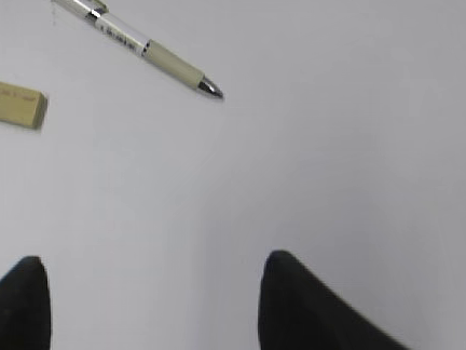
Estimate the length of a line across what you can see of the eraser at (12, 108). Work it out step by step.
Actual size ≈ 2.2 cm
Opposite edges: (9, 123), (18, 86)
Size in pixels = √((18 − 9)² + (123 − 86)²) = 38 px
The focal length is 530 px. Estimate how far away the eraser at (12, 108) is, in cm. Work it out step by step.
Depth = focal length × actual size ÷ size in pixels = 530 × 2.2 ÷ 38 = 30.7 cm
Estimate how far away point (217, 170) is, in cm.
31.8
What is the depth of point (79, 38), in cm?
32.2
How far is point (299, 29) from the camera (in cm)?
32.9
